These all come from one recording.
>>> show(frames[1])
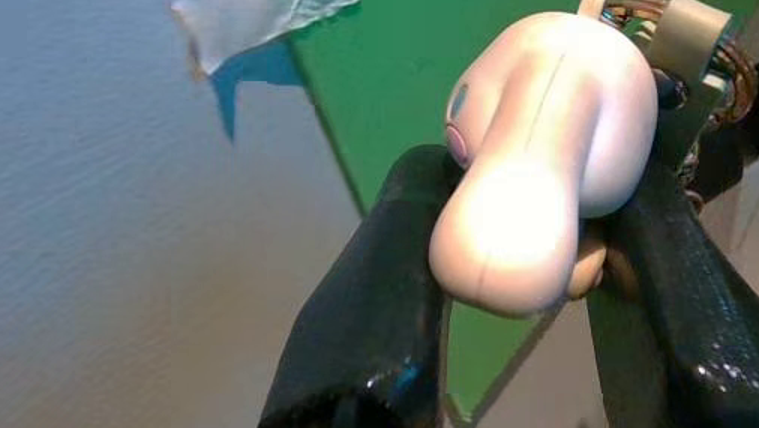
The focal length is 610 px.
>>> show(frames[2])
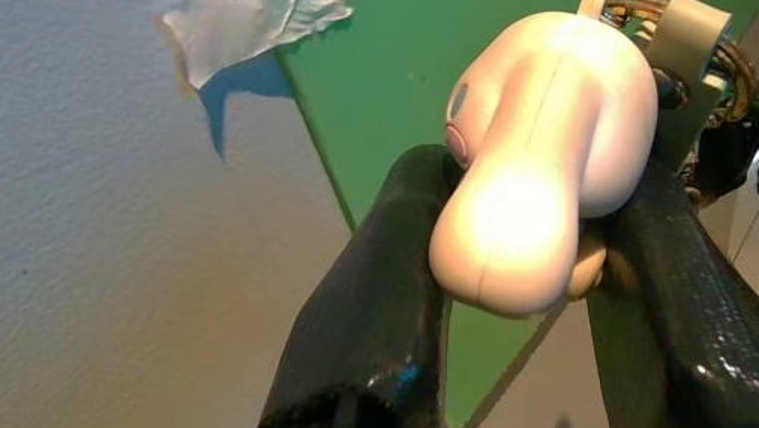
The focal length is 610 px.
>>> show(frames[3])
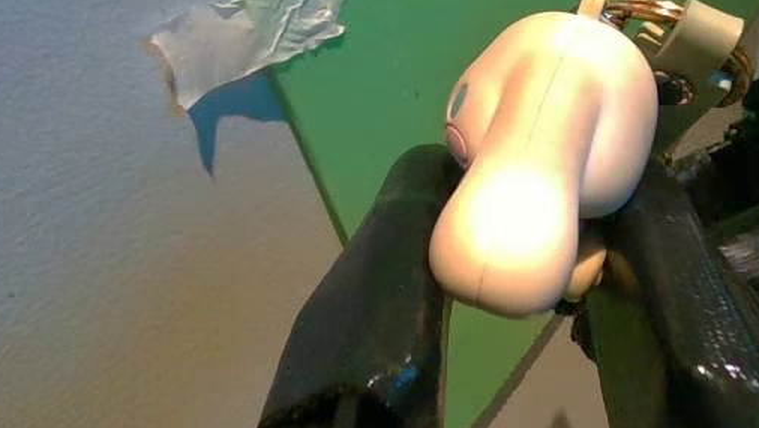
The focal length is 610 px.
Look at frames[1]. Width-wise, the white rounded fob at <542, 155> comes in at 2.5 cm.
